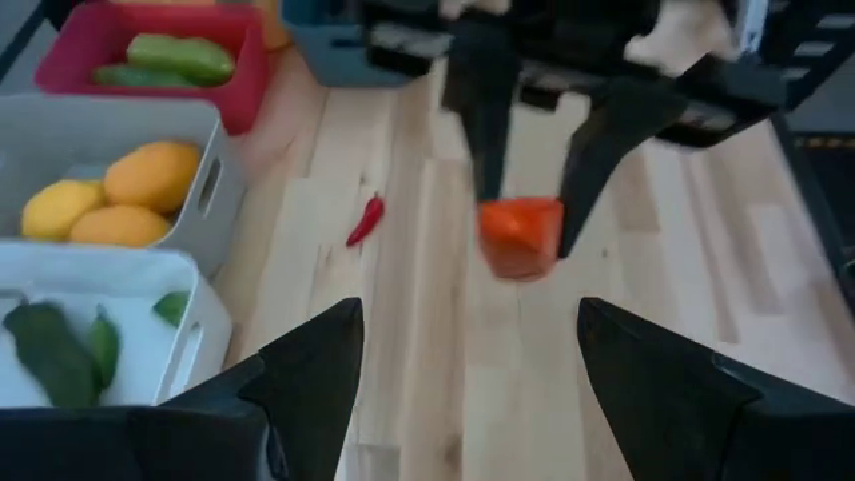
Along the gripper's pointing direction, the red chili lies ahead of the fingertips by 28.3 centimetres.
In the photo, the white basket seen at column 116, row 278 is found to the left of the gripper.
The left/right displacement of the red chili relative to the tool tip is 6.2 centimetres left.
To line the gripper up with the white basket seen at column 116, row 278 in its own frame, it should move 25.0 centimetres left and 8.0 centimetres down.
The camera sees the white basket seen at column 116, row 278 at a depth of 32.5 centimetres.
